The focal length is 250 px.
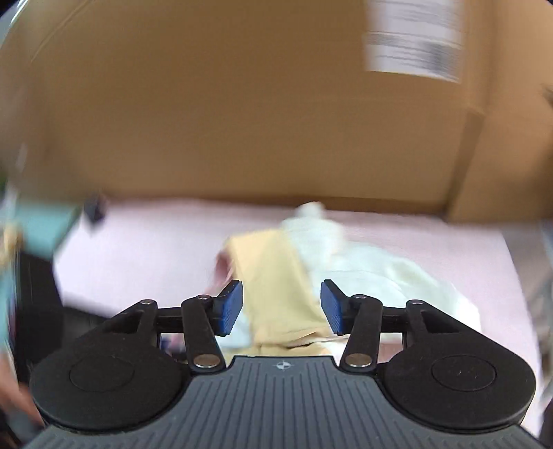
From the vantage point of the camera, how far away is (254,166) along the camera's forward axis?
0.33 metres

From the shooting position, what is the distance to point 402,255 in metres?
0.28

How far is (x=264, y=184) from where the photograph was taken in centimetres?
34.9

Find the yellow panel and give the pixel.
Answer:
(276,283)

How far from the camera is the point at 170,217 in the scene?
366mm

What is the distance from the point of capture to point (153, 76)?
0.24m

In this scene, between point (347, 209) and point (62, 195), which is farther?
point (62, 195)

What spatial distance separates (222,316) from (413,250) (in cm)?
26.1

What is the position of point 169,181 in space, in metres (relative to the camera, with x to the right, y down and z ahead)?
(-0.174, -0.067, 0.371)

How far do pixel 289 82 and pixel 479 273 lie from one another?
307mm

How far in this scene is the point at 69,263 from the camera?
0.32 m

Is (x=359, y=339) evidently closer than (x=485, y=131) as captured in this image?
Yes

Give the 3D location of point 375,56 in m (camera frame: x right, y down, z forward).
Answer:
(0.089, -0.160, 0.197)

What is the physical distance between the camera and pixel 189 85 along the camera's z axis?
9.74 inches

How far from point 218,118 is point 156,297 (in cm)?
22.0

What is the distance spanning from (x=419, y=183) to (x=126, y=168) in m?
0.44

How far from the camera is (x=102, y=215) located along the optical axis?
392 mm

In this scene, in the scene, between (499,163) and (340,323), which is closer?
(340,323)
